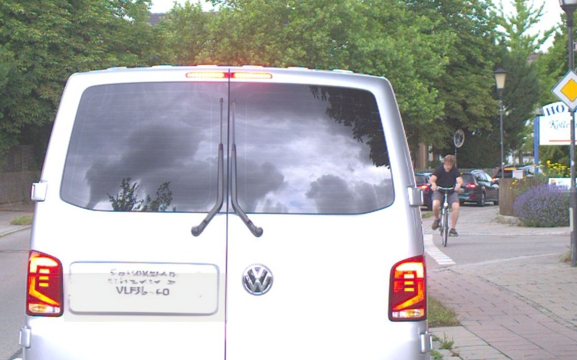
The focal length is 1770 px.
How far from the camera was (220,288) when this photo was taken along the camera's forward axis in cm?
759

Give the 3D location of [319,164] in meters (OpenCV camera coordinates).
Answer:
(0.13, -0.07, 7.58)

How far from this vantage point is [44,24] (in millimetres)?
53317

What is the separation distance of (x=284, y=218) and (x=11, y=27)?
147 feet

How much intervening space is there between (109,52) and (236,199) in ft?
155

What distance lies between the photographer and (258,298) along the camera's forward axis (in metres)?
7.52

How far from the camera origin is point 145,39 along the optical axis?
55.4 metres

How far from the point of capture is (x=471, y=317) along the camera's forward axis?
17.3 m

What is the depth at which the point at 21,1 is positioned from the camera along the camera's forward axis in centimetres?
5188

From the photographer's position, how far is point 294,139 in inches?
297

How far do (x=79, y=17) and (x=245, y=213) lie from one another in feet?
152

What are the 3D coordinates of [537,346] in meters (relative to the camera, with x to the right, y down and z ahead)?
(2.07, 1.38, 14.79)

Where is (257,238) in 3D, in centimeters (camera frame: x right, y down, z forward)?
(-13, 25, 760)

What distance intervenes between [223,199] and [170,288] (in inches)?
17.9

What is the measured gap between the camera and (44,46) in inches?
2099

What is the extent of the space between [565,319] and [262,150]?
988 centimetres

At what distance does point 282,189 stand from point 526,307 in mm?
10988

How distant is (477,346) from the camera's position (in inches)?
593
